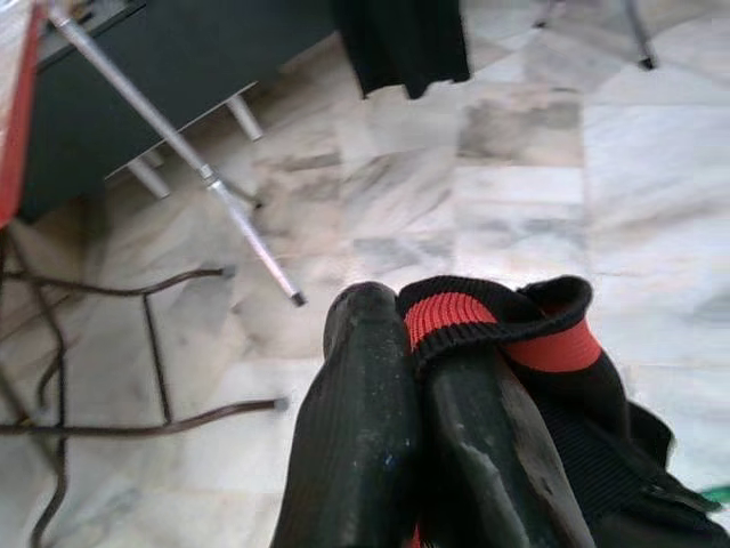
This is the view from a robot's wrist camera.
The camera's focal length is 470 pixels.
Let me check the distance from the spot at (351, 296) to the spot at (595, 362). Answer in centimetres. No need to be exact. Estimated: 5 cm.
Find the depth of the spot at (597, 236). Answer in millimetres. It's 953 mm away.
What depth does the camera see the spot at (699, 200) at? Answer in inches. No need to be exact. Roughly 36 in from the viewpoint.
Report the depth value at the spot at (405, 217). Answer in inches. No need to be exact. Close to 46 in.
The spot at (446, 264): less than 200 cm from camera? yes
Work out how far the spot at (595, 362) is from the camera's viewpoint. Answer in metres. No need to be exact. It's about 0.09 m away.
